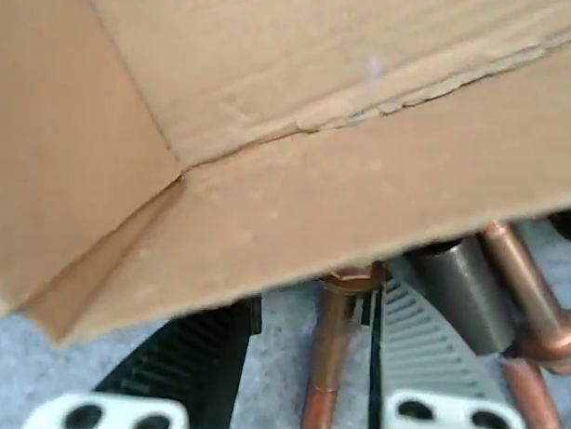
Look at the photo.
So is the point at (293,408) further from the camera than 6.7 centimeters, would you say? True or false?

true

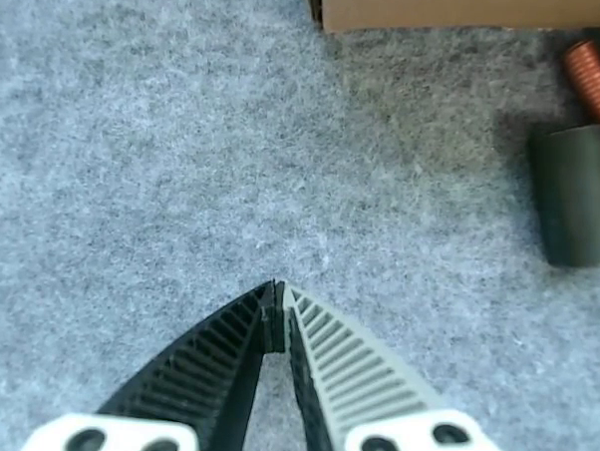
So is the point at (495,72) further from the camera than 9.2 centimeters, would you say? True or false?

true

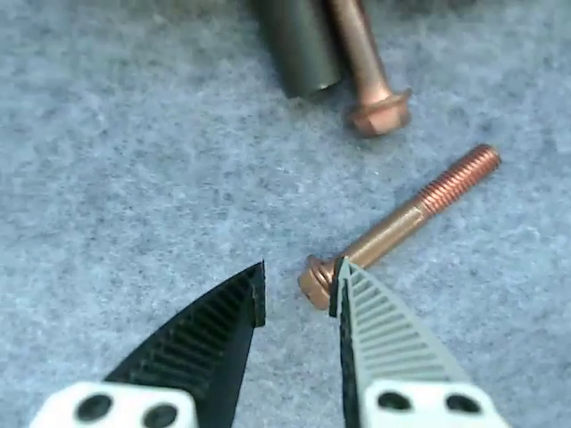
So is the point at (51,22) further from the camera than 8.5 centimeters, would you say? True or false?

true

